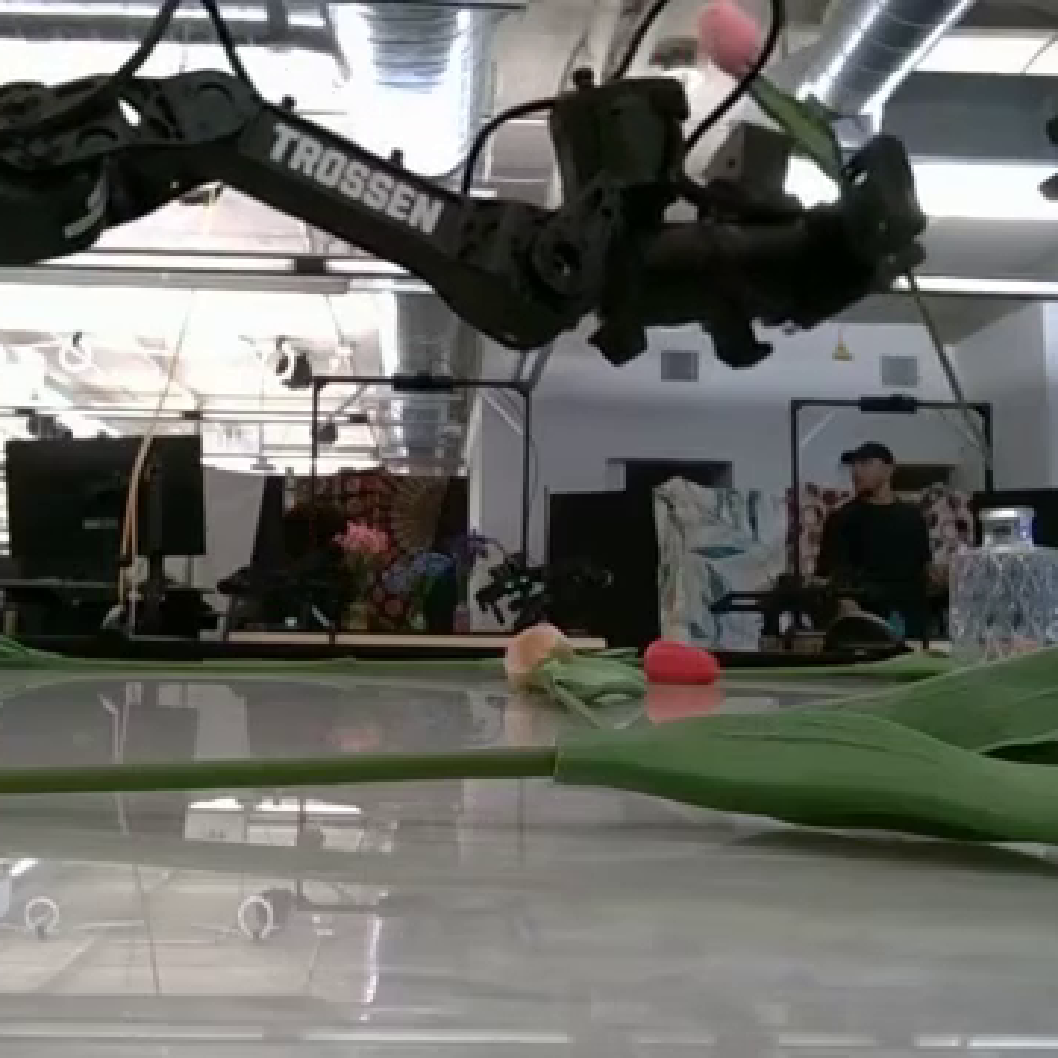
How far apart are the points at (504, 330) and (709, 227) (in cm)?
12.7
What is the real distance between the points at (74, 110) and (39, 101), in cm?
1.5
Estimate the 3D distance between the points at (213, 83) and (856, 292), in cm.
36.4
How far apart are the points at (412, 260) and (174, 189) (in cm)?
12.7
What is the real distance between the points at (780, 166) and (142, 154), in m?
0.352
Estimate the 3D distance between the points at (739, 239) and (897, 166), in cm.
8.4
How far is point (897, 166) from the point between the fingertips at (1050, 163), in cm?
6.6
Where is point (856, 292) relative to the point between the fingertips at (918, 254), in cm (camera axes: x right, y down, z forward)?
-5.6, 3.4, -4.2
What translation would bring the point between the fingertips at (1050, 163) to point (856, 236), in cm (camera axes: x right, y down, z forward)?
-7.5, 2.3, 4.0
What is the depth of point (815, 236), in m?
0.535
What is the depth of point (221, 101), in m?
0.458
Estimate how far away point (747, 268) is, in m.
0.526
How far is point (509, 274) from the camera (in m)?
0.483
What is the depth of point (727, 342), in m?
0.623
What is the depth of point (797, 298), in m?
0.541
